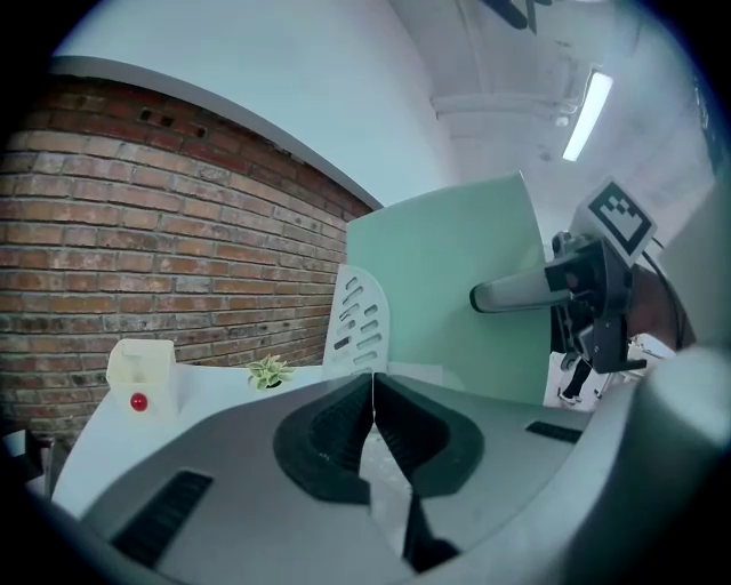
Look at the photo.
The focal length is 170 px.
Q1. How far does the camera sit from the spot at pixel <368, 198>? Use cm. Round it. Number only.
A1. 84

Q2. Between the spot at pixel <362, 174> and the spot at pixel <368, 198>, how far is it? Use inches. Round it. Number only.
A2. 6

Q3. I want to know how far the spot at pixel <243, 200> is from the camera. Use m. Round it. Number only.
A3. 0.46

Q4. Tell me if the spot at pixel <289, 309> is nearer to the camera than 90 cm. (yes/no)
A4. Yes.

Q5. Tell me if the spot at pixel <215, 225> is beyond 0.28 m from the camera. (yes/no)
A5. Yes.

